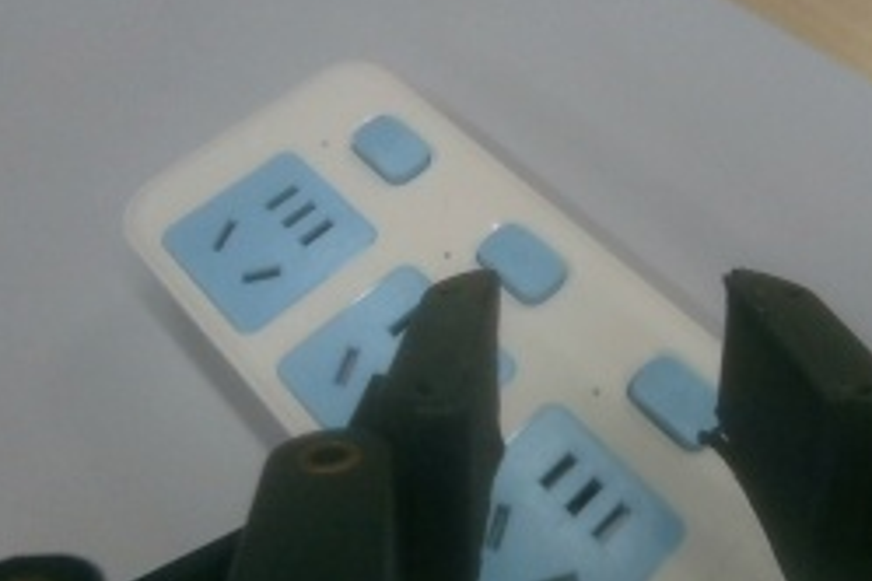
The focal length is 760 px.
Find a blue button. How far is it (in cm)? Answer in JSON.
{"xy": [516, 253], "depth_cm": 16.1}
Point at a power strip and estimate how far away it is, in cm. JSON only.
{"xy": [341, 201], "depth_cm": 16.6}
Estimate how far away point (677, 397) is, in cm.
14.4
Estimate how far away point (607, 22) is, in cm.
23.7
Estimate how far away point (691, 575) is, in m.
0.130
